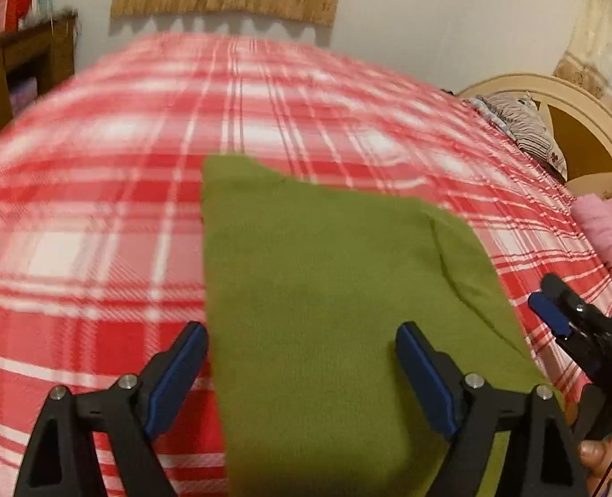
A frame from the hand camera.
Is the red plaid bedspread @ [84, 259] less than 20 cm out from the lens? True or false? true
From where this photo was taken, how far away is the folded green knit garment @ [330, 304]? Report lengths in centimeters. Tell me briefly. Somewhere near 14.8 cm.
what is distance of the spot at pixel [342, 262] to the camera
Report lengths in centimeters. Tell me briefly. Approximately 17.0 cm.
